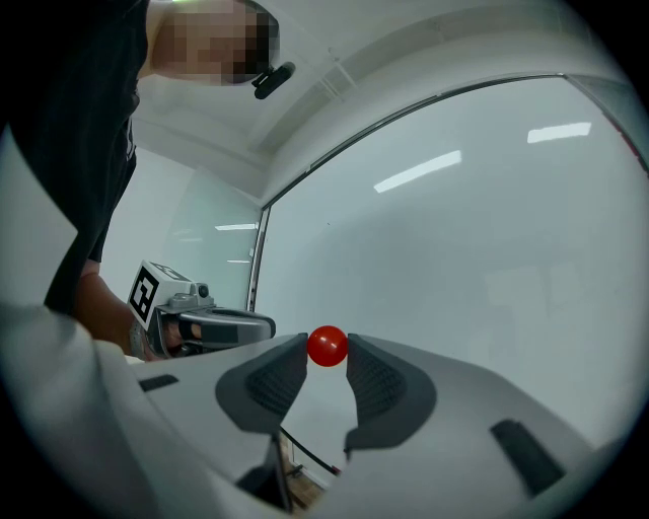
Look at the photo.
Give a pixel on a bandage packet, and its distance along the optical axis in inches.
I can't find the bandage packet in this picture.
